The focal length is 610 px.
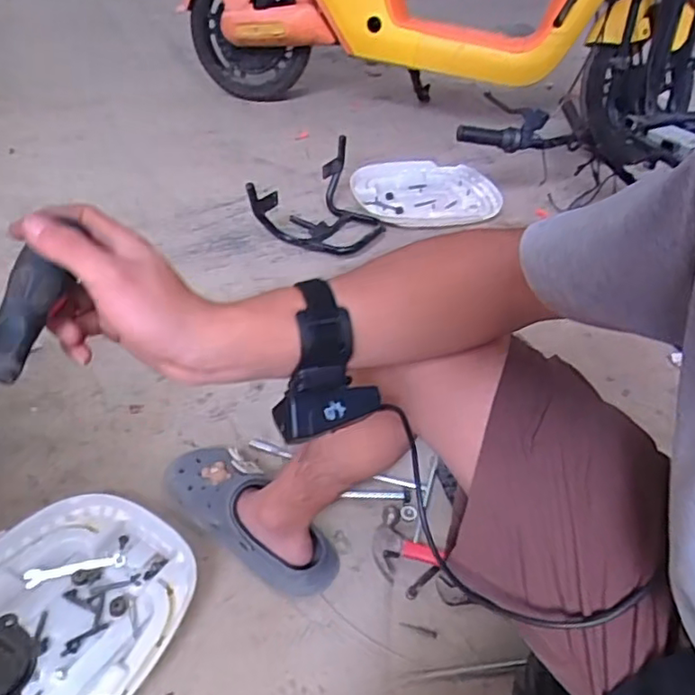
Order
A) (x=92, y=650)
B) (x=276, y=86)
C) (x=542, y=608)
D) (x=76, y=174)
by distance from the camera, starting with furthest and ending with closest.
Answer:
1. (x=276, y=86)
2. (x=76, y=174)
3. (x=92, y=650)
4. (x=542, y=608)

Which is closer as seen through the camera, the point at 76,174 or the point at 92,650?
the point at 92,650

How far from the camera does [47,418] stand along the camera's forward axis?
3.092 ft

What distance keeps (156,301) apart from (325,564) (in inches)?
20.74

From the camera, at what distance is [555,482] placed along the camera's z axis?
46.1cm

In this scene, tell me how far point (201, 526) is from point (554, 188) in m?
1.241

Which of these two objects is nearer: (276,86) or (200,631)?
(200,631)

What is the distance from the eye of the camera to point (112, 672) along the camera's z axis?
25.91 inches

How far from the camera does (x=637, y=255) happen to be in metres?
0.330

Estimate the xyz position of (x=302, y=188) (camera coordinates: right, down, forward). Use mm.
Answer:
(-115, -411, 1576)

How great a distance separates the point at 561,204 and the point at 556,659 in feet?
4.317

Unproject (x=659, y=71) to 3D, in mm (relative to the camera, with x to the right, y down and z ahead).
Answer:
(616, -545, 1204)

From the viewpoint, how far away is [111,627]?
0.712 m

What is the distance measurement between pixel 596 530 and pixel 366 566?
0.427 meters

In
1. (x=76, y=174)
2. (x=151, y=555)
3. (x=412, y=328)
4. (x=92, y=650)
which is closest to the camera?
(x=412, y=328)

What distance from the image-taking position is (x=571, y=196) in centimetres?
155.2

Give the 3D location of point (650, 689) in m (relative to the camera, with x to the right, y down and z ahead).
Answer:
(0.191, 0.215, 0.384)

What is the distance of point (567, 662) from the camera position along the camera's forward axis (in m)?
0.451

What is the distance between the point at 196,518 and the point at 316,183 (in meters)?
1.035

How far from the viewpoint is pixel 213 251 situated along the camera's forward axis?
4.291 ft

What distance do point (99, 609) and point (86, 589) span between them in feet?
0.112

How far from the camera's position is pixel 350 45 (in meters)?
1.730

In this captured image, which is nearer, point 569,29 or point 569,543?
point 569,543
